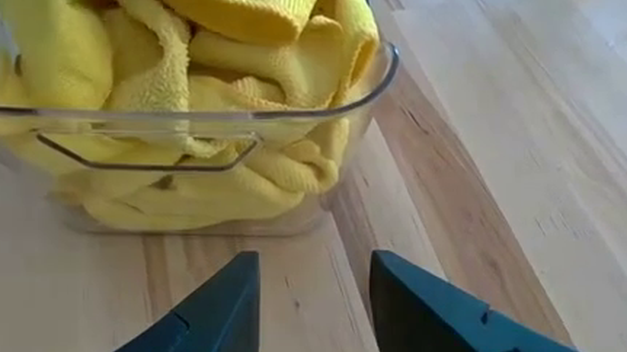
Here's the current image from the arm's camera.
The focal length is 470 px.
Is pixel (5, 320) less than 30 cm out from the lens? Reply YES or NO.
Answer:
YES
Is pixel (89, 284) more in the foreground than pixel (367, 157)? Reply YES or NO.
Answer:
YES
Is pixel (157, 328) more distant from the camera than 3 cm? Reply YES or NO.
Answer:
YES
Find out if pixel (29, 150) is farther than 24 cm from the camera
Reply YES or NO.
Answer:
NO
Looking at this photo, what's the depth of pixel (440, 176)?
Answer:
roughly 27.1 cm
